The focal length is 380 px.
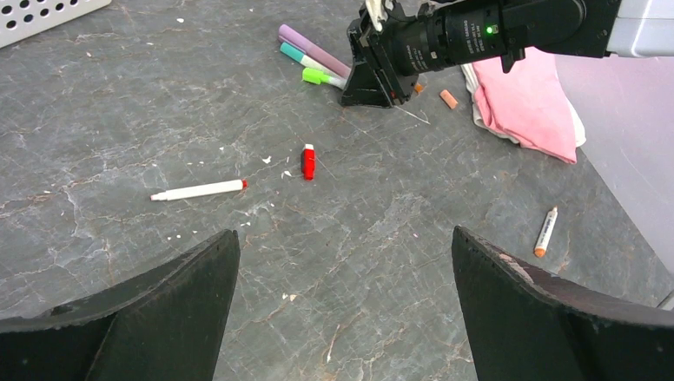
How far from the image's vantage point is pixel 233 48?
45.0cm

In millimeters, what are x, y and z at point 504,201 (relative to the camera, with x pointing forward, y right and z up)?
(516, 234, -16)

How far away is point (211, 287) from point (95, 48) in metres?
0.37

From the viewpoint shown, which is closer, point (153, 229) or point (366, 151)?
point (153, 229)

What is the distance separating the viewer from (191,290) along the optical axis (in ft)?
0.34

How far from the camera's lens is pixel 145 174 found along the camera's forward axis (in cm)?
33.7

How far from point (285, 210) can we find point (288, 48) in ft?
0.73

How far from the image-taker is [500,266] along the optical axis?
0.10m

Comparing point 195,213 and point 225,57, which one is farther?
point 225,57

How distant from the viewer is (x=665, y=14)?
0.801ft

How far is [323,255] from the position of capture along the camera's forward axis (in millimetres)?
367

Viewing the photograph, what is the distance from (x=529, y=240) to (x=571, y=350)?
1.590ft

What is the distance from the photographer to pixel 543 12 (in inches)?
10.88

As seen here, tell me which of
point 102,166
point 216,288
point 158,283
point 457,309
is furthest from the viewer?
point 457,309

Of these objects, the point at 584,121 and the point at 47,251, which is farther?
the point at 584,121

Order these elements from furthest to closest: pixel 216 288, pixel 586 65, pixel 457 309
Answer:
pixel 586 65, pixel 457 309, pixel 216 288

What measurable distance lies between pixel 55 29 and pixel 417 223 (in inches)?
16.51

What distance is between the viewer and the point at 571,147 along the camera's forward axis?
0.63 meters

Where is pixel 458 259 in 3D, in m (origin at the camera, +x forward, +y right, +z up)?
(0.136, 0.045, -0.025)

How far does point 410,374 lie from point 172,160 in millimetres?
297

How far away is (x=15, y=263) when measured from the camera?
10.61 inches

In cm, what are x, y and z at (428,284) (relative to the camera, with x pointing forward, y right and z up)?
(40.0, 9.9, -10.1)

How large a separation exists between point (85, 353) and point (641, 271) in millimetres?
738
